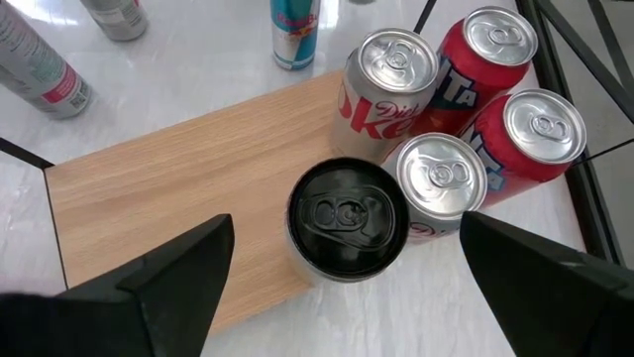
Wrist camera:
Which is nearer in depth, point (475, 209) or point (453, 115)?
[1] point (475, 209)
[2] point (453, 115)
[1]
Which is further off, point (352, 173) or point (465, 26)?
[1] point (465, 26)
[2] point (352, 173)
[1]
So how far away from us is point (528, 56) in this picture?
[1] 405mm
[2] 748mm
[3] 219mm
[3]
